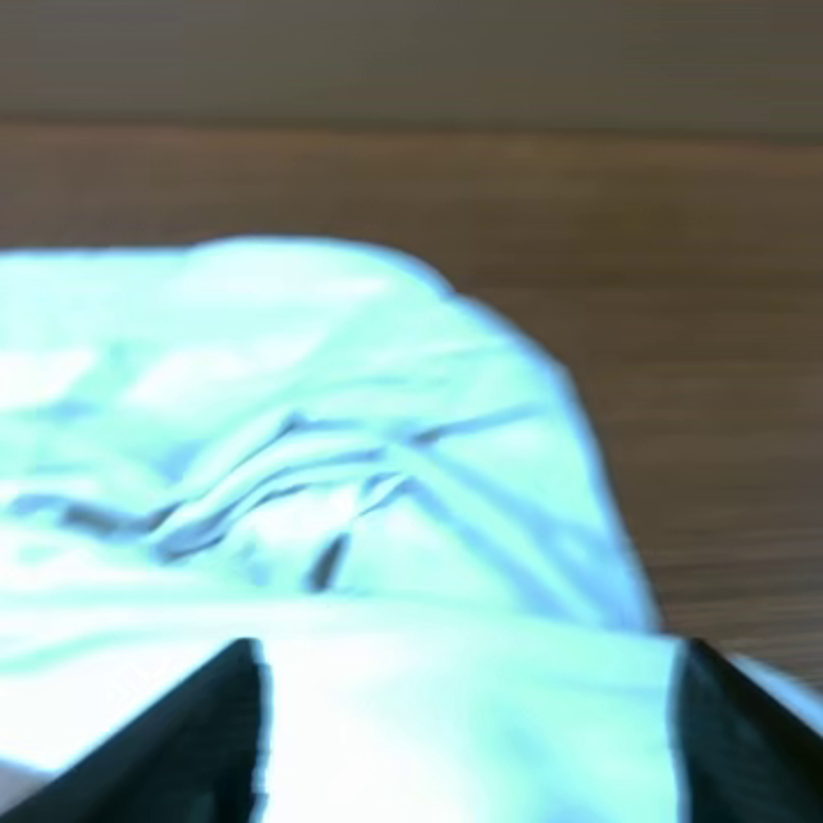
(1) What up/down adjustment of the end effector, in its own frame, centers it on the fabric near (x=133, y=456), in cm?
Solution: 5.5 centimeters down
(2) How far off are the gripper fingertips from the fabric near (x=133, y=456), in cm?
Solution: 20.4 centimeters
